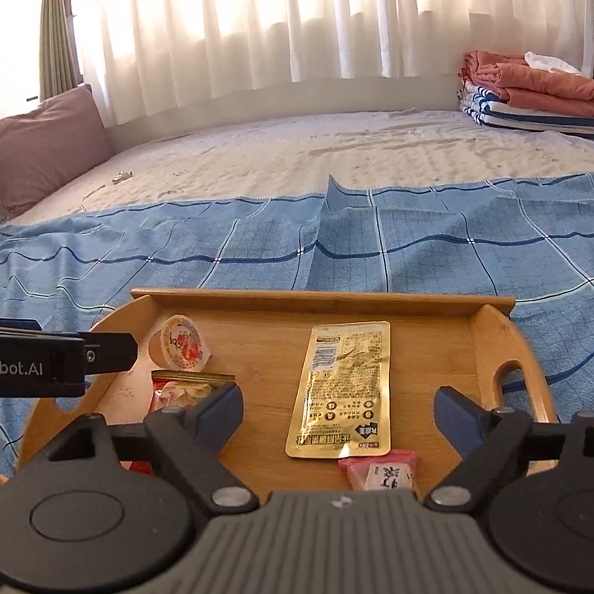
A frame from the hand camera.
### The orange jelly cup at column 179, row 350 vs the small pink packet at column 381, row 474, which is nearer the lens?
small pink packet

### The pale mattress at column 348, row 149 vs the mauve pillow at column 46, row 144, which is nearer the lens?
pale mattress

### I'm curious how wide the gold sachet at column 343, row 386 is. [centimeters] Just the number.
6.4

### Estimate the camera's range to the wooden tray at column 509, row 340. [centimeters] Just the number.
25.5

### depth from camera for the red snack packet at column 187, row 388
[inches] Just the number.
8.9

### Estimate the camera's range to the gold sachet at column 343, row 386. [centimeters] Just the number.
25.7

